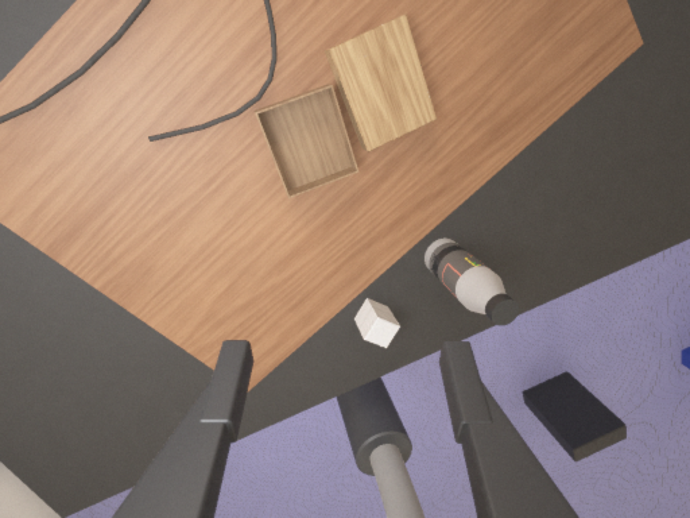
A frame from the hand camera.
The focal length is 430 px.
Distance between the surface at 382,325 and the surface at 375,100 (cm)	25.4
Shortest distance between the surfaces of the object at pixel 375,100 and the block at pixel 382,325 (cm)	19.0
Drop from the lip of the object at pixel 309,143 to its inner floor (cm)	2.4
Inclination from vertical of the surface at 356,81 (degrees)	90
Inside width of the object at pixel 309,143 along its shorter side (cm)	7.7
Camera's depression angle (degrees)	64
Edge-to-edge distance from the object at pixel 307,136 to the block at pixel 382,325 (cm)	16.7
